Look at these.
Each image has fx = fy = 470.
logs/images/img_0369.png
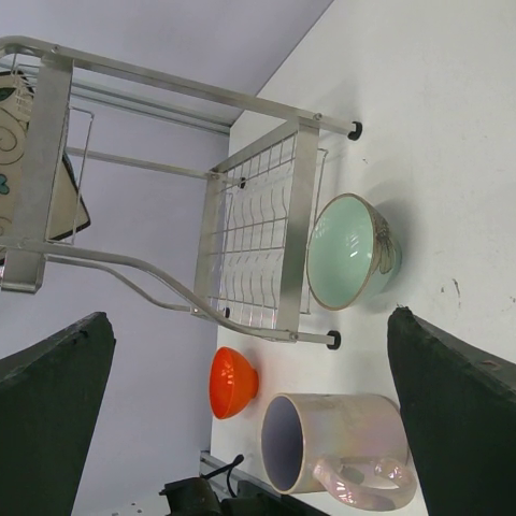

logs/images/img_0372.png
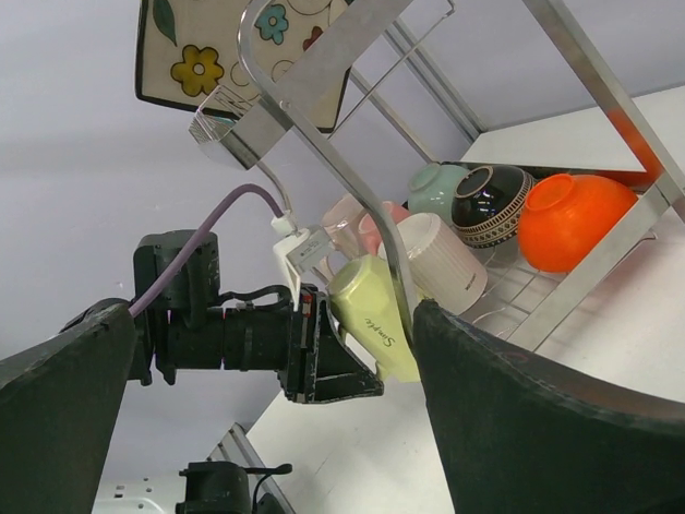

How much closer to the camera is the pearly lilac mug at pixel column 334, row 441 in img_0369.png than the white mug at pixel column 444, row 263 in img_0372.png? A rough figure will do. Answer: 4 in
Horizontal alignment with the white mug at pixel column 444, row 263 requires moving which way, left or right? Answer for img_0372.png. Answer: right
